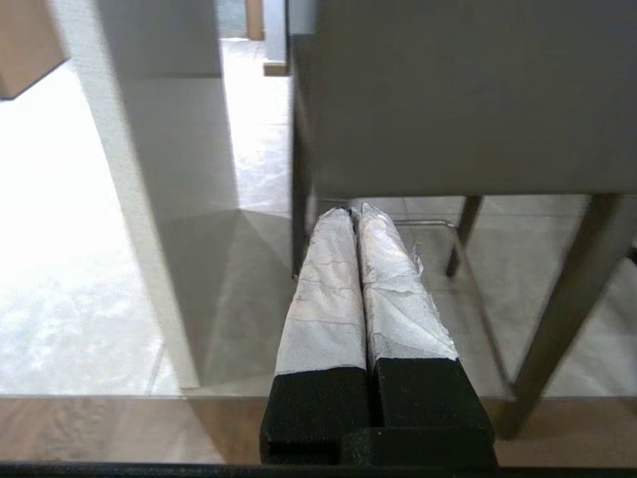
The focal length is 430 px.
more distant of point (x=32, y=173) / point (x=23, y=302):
point (x=32, y=173)
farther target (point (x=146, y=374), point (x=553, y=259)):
point (x=553, y=259)
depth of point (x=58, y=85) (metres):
1.895
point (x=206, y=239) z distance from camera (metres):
0.832
